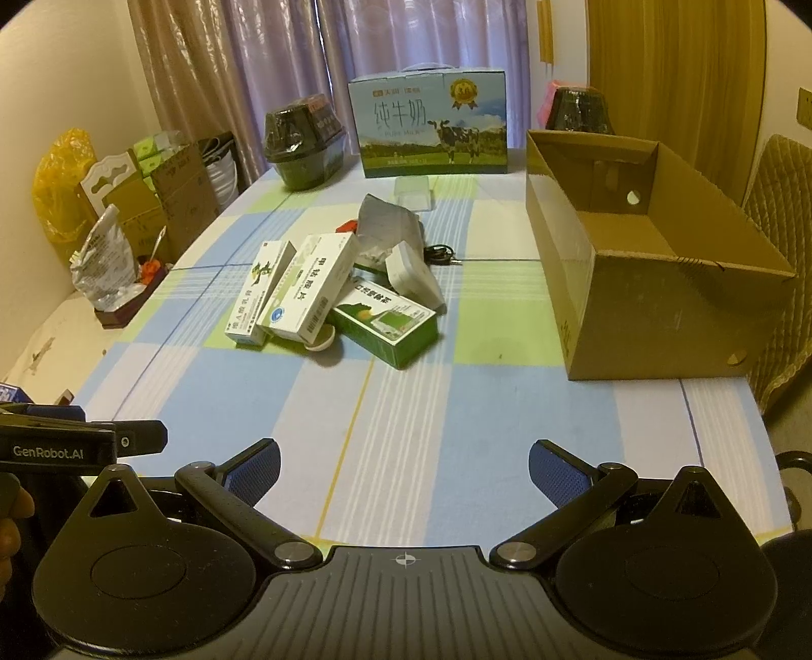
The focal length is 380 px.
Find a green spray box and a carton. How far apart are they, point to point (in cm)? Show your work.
Green spray box: at (396, 328), depth: about 33.8 cm
Carton: at (664, 283), depth: about 22.1 cm
Difference in the image plane: about 19.3 cm
Depth difference = 33.8 - 22.1 = 11.7 cm
Total distance = sqrt(difference in the image plane^2 + depth difference^2) = sqrt(19.3^2 + 11.7^2) = 22.6 cm
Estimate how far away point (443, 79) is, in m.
0.513
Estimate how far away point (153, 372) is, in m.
0.386
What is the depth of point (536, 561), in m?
0.054
